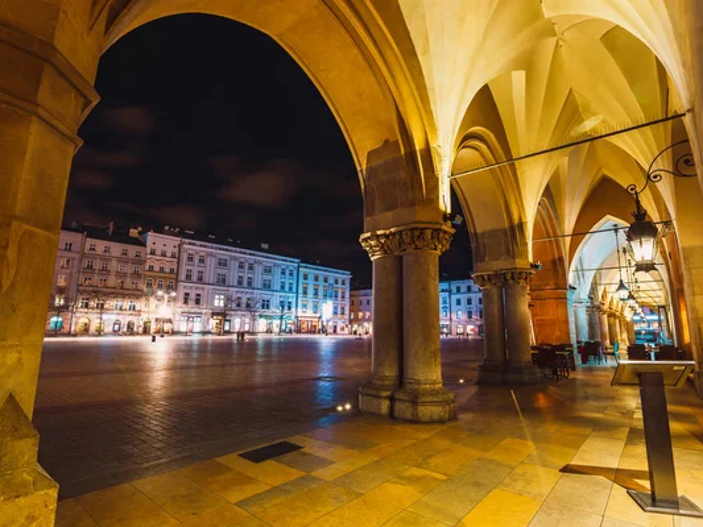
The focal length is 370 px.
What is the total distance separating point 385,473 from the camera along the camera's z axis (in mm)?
4018

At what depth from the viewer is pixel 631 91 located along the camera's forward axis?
10.3m

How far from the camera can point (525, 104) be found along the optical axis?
35.5 feet

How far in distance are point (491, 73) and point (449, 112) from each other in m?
1.84

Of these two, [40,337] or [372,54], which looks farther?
[372,54]

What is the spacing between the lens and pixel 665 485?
3275 mm

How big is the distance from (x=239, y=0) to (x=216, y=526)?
691 cm

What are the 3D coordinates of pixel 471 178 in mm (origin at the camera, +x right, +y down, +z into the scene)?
(3643, -2570, 11265)

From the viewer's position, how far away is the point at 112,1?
3021 mm

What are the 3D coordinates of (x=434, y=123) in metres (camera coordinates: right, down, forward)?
(1.66, -2.80, 7.43)

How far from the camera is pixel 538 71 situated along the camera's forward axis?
33.8 ft

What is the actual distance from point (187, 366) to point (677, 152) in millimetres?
17057

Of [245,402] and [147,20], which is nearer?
[147,20]

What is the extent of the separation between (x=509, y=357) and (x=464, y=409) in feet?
15.1

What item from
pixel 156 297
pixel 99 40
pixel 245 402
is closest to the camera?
pixel 99 40

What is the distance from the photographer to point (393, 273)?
727 cm

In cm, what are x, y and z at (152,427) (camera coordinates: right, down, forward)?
(-315, 261, 597)

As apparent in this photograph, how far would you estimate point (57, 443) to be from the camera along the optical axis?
203 inches

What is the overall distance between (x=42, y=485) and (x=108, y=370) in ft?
41.2

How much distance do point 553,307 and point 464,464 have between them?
15.2 metres

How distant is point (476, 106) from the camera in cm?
1005

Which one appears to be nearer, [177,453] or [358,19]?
[177,453]

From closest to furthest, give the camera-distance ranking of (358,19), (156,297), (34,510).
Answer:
(34,510), (358,19), (156,297)
